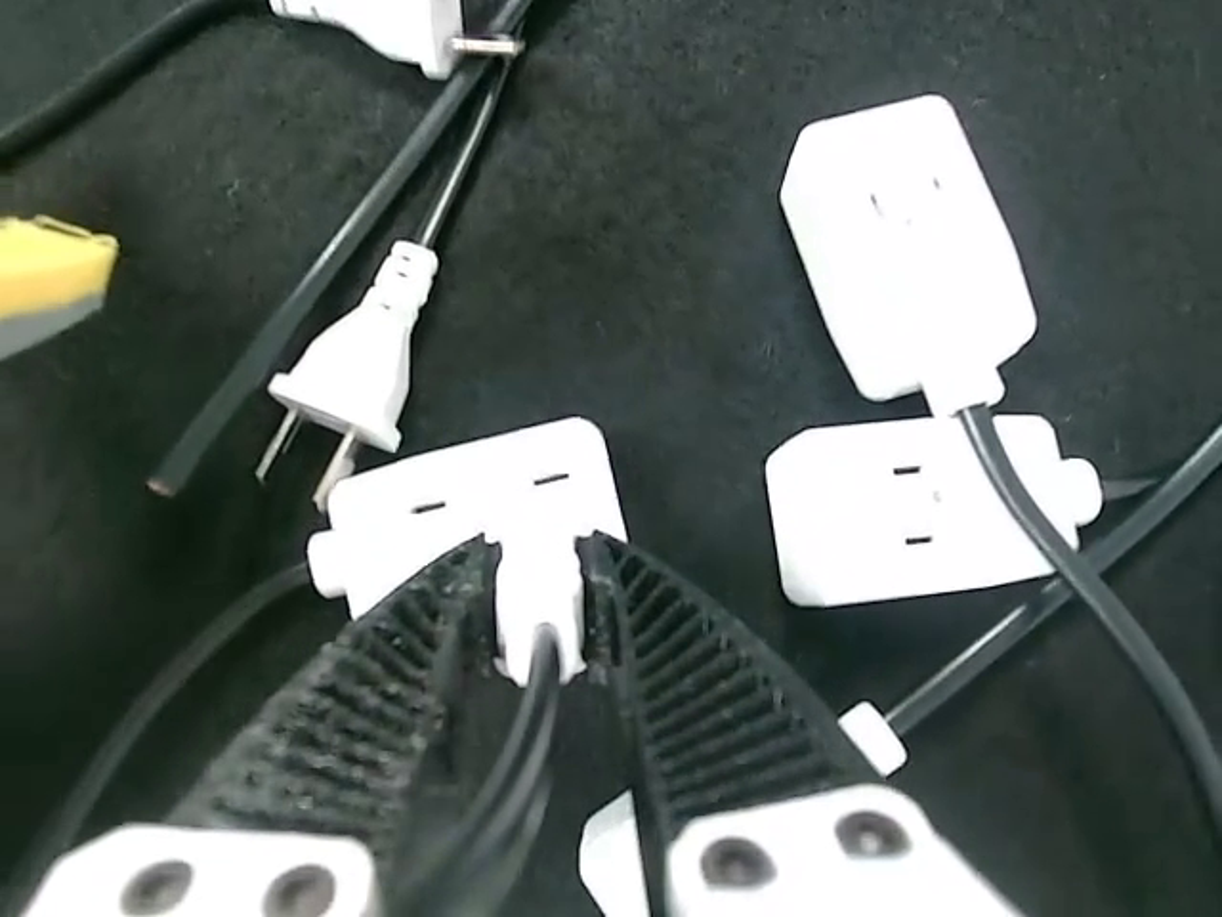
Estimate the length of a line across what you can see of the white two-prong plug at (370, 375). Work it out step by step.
True size ≈ 2.0 cm
Opposite edges: (299, 360), (409, 384)
Size in the image = √((409 − 299)² + (384 − 360)²) = 113 px
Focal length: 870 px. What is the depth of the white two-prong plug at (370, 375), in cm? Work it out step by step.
Distance = focal length × true size / size in the image = 870 × 2.0 / 113 = 15.4 cm
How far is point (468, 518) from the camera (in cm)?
15.3
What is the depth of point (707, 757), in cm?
8.9
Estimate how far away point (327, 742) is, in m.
0.090
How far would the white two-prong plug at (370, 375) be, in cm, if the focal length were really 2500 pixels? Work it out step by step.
Distance = focal length × true size / size in the image = 2500 × 2.0 / 113 = 44.2 cm
